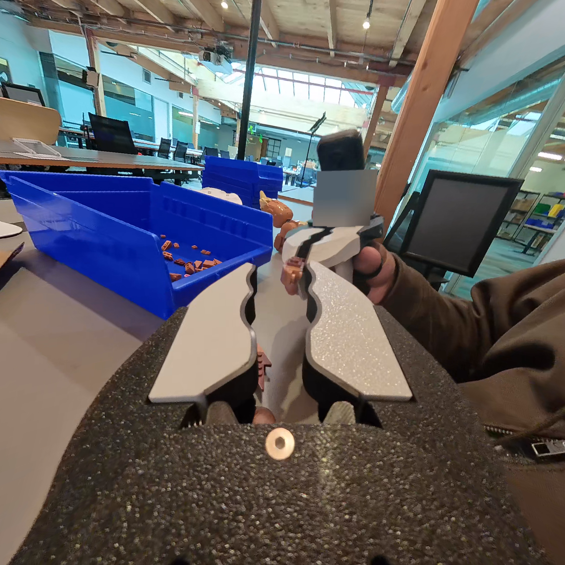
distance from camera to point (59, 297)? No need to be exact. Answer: 0.26 m
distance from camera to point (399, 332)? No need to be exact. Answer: 0.08 m
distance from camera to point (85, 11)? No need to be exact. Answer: 4.85 m
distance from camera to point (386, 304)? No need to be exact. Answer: 0.31 m
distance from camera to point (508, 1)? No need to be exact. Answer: 3.06 m
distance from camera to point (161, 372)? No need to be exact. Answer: 0.07 m
